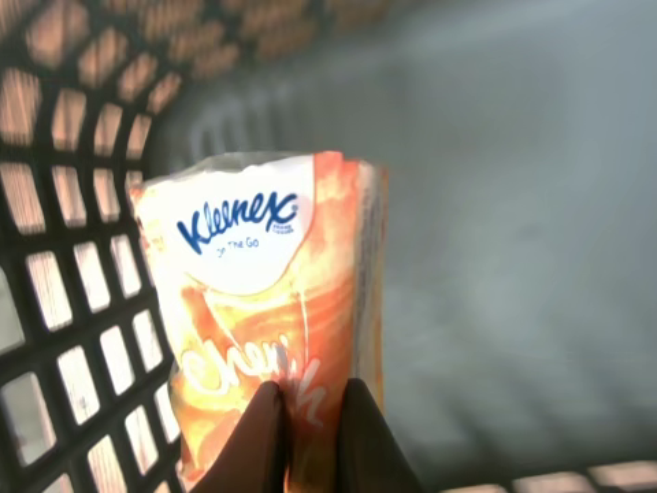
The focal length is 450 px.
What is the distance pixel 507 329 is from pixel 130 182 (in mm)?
198

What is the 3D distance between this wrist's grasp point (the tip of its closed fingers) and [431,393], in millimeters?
162

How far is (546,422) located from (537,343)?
4.2cm

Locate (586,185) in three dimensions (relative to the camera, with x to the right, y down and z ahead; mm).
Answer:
(123, -29, 219)

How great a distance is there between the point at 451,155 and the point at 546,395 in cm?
13.2

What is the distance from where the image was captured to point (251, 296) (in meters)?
0.091

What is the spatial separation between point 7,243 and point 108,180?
6.0cm

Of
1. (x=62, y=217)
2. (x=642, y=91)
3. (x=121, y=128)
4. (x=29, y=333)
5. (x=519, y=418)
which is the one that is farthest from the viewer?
(x=519, y=418)

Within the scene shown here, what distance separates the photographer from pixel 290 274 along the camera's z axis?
0.087 meters

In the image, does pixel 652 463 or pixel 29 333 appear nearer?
pixel 29 333

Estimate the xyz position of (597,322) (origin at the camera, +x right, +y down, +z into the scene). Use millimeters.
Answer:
(133, 38, 227)

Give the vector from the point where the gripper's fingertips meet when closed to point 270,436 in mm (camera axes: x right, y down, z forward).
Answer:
(-3, -4, -25)

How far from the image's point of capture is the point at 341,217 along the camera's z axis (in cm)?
8.5

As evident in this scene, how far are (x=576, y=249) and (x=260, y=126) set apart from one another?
16.8 centimetres

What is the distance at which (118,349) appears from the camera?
17.2 centimetres

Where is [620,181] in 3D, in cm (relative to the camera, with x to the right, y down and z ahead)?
(13.8, -3.1, 21.8)

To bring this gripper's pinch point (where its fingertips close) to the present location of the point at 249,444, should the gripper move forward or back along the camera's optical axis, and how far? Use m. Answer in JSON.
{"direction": "back", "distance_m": 0.027}

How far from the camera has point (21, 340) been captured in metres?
0.130

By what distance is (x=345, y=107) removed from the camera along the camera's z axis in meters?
0.222

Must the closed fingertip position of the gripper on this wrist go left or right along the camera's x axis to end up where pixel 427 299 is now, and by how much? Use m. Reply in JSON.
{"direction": "right", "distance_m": 0.057}

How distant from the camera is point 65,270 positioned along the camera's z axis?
0.153 m

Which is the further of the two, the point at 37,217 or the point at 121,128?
the point at 121,128

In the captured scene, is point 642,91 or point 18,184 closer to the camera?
point 18,184

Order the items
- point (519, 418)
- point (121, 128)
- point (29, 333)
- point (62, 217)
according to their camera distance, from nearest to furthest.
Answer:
point (29, 333), point (62, 217), point (121, 128), point (519, 418)

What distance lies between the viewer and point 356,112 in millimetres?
222

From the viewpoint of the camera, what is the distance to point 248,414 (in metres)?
0.079

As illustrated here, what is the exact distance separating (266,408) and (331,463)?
0.83 inches
